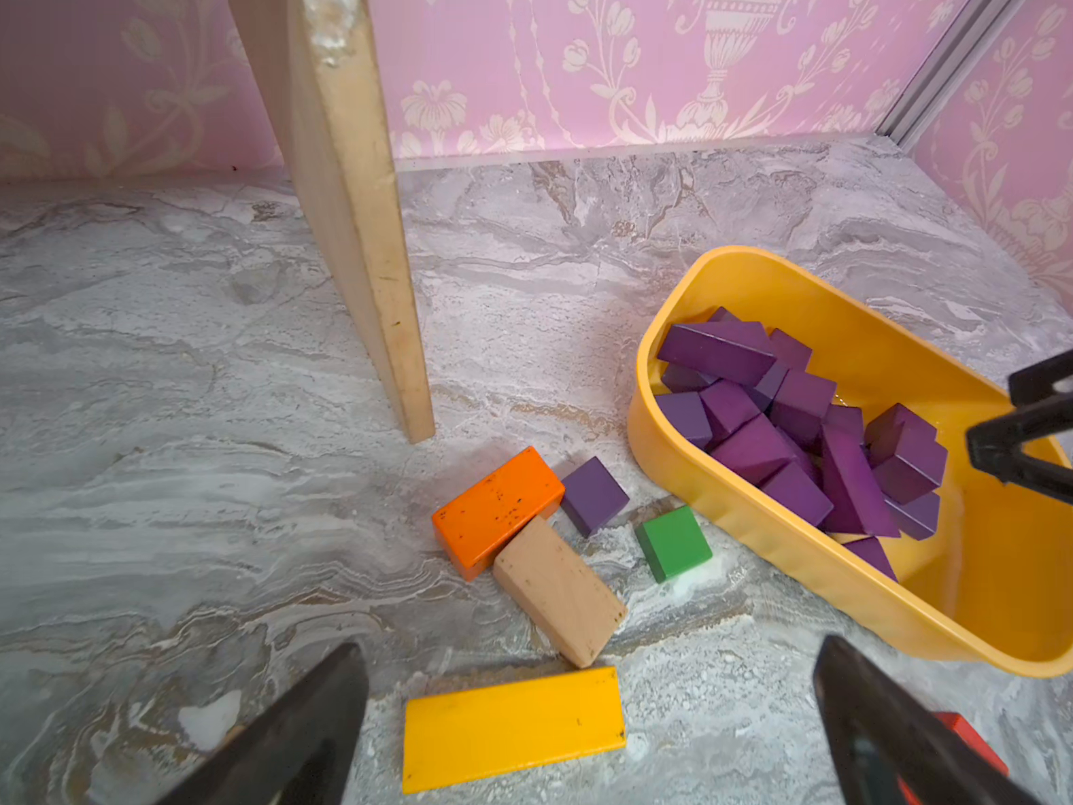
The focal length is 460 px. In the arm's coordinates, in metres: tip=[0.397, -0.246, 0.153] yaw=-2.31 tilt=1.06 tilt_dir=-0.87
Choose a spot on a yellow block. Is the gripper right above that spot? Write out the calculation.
Yellow block: pixel (514, 727)
Spot straight below the gripper: (527, 690)
Error right in the image ≈ -0.004 m
Error up in the image ≈ -0.013 m
Image right, in the arm's axes = (cos(yaw), sin(yaw)) = (cos(-2.31), sin(-2.31)) = (-0.674, -0.739)
Image up, in the arm's axes = (-sin(yaw), cos(yaw)) = (0.739, -0.674)
Move = error right * image right + error up * image up = -0.004 * (-0.674, -0.739) + (-0.013) * (0.739, -0.674) = (-0.007, 0.012) m
Goal = tip + move = (0.397, -0.246) + (-0.007, 0.012) = (0.390, -0.234) m
Length of the move = sqrt((-0.007)^2 + 0.012^2) = 0.014 m
Lined up (within 0.02 m)? 0.014 < 0.02, so yes
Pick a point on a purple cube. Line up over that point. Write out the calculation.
Purple cube: pixel (593, 495)
Spot straight below the gripper: (527, 690)
Error right in the image ≈ 0.029 m
Error up in the image ≈ 0.085 m
Image right, in the arm's axes = (cos(yaw), sin(yaw)) = (cos(-2.31), sin(-2.31)) = (-0.674, -0.739)
Image up, in the arm's axes = (-sin(yaw), cos(yaw)) = (0.739, -0.674)
Move = error right * image right + error up * image up = 0.029 * (-0.674, -0.739) + 0.085 * (0.739, -0.674) = (0.043, -0.079) m
Goal = tip + move = (0.397, -0.246) + (0.043, -0.079) = (0.440, -0.325) m
Length of the move = sqrt(0.043^2 + (-0.079)^2) = 0.090 m
Lined up to begin with (within 0.02 m)? 0.090 >= 0.02, so no
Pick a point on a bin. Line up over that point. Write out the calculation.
Bin: pixel (1006, 601)
Spot straight below the gripper: (527, 690)
Error right in the image ≈ 0.252 m
Error up in the image ≈ 0.039 m
Image right, in the arm's axes = (cos(yaw), sin(yaw)) = (cos(-2.31), sin(-2.31)) = (-0.674, -0.739)
Image up, in the arm's axes = (-sin(yaw), cos(yaw)) = (0.739, -0.674)
Move = error right * image right + error up * image up = 0.252 * (-0.674, -0.739) + 0.039 * (0.739, -0.674) = (-0.141, -0.213) m
Goal = tip + move = (0.397, -0.246) + (-0.141, -0.213) = (0.256, -0.459) m
Length of the move = sqrt((-0.141)^2 + (-0.213)^2) = 0.255 m
Lined up to begin with (within 0.02 m)? 0.255 >= 0.02, so no
